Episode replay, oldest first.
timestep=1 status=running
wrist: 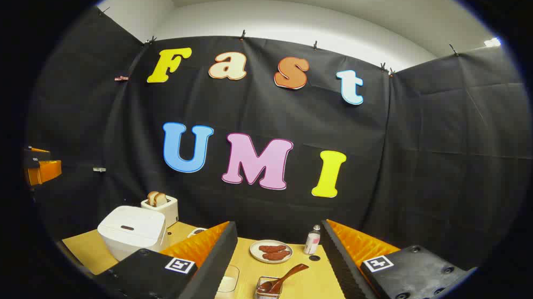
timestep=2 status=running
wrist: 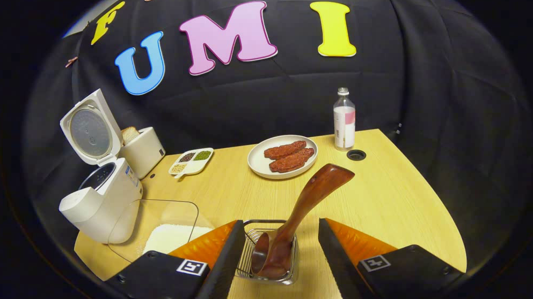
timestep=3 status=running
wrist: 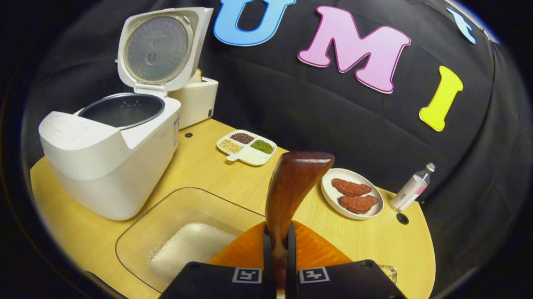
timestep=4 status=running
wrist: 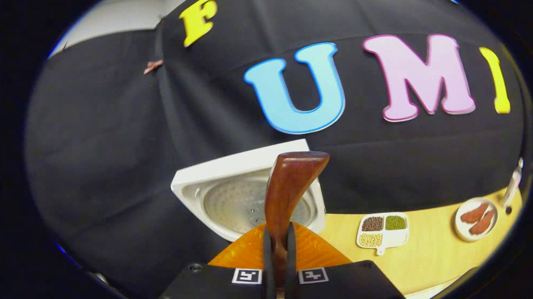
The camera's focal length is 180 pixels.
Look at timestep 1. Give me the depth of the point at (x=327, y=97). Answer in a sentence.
From where the picture was taken, the point at (x=327, y=97) is about 97.0 centimeters away.
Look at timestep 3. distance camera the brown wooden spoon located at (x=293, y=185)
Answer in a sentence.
The depth of the brown wooden spoon located at (x=293, y=185) is 9.3 centimeters.
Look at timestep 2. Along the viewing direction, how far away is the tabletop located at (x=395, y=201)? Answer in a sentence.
From where the picture was taken, the tabletop located at (x=395, y=201) is about 24.2 centimeters away.
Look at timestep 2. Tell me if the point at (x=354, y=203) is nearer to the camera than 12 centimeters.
no
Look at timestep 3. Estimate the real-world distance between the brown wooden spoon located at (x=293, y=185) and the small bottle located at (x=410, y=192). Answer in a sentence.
The Euclidean distance from the brown wooden spoon located at (x=293, y=185) to the small bottle located at (x=410, y=192) measures 46.3 centimeters.
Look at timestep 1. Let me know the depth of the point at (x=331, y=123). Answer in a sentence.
The camera is separated from the point at (x=331, y=123) by 94.5 centimeters.
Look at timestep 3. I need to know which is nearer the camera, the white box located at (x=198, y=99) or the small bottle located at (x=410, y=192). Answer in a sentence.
Between the white box located at (x=198, y=99) and the small bottle located at (x=410, y=192), the one more in the foreground is the small bottle.
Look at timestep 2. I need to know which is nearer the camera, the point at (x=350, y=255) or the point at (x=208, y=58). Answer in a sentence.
Comparing how far the point at (x=350, y=255) and the point at (x=208, y=58) are from the camera, the nearer is the point at (x=350, y=255).
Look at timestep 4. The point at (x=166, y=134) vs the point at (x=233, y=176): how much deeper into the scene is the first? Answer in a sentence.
With the point at (x=233, y=176) set to zero depth, the point at (x=166, y=134) sits at 56.2 centimeters.
